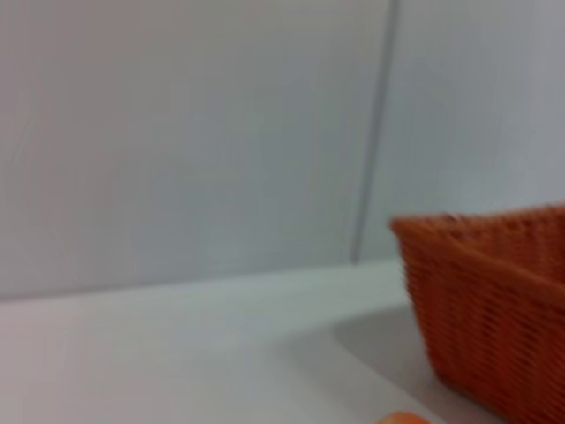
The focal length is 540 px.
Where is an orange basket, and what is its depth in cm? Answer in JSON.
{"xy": [494, 310], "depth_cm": 35.1}
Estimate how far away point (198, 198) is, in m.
0.509
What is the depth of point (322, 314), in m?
0.502
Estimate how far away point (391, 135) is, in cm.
58.5
